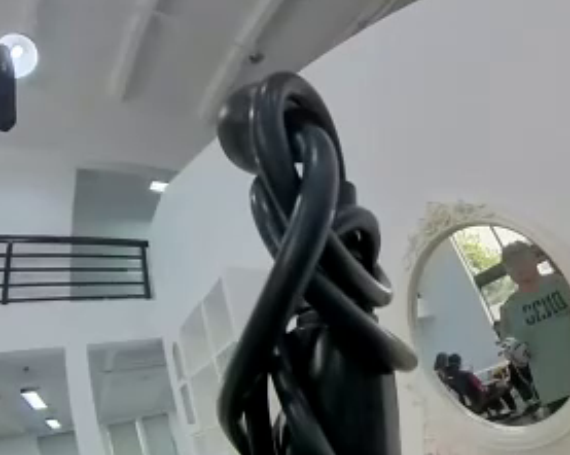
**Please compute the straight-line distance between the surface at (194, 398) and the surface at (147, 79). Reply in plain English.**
Straight line: 4.80m.

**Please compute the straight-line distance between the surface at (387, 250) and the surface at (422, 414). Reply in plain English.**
Straight line: 0.53m.

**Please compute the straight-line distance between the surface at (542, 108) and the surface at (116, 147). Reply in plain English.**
Straight line: 5.13m.

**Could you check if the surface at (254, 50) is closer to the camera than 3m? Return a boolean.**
False

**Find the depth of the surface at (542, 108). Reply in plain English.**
Roughly 0.66m from the viewpoint.

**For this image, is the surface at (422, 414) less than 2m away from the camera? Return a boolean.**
True

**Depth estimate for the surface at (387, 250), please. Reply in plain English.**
Around 0.97m.

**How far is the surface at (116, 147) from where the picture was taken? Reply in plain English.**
It's about 4.61m away.

